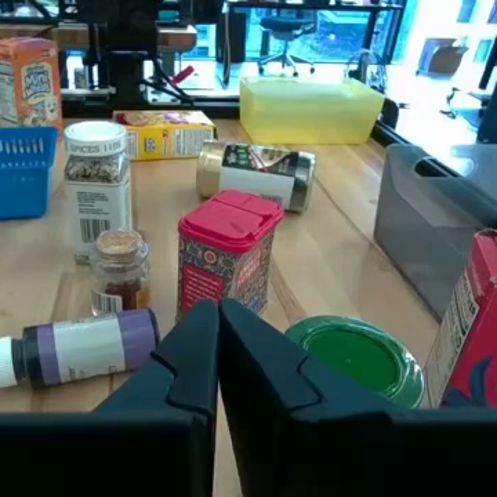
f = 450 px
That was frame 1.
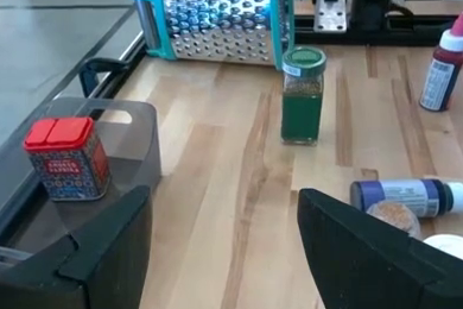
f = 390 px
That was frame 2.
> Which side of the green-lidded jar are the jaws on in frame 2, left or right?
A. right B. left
B
